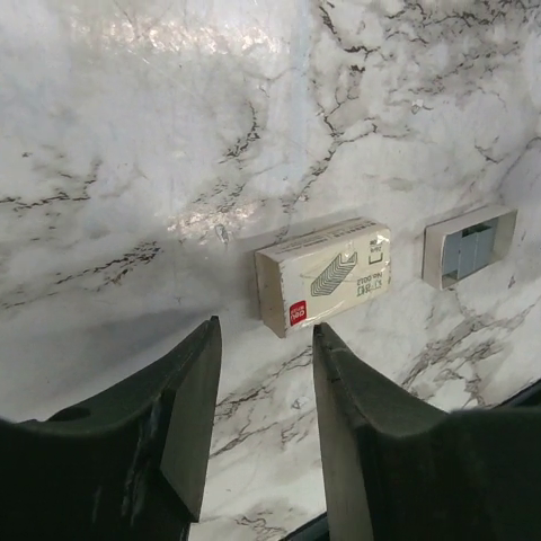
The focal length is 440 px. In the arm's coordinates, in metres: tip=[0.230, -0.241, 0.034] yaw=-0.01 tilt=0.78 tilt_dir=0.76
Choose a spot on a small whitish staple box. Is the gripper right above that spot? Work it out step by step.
Small whitish staple box: pixel (316, 275)
Where the gripper would land: (233, 308)
Error right in the image ≈ 0.026 m
Error up in the image ≈ 0.013 m
Image right, in the arm's axes = (cos(yaw), sin(yaw)) = (cos(-0.01), sin(-0.01)) = (1.000, -0.010)
Image up, in the arm's axes = (-sin(yaw), cos(yaw)) = (0.010, 1.000)
Move = error right × image right + error up × image up = 0.026 × (1.000, -0.010) + 0.013 × (0.010, 1.000) = (0.026, 0.013) m
Goal = tip + move = (0.230, -0.241) + (0.026, 0.013) = (0.256, -0.228) m
Distance to move = √(0.026² + 0.013²) = 0.029 m
Lined up (within 0.02 m)? 0.029 ≥ 0.02, so no
